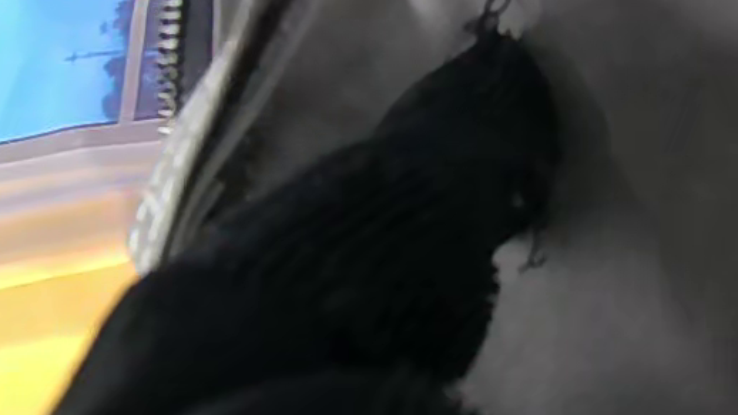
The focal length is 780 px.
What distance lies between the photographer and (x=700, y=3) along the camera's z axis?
0.104m

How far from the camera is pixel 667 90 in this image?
104 millimetres

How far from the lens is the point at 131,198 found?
596 millimetres

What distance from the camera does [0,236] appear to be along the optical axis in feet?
1.980

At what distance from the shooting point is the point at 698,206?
0.098 m

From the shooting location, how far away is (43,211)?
607 millimetres

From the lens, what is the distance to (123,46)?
686mm

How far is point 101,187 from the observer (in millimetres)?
609

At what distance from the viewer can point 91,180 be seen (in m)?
0.614
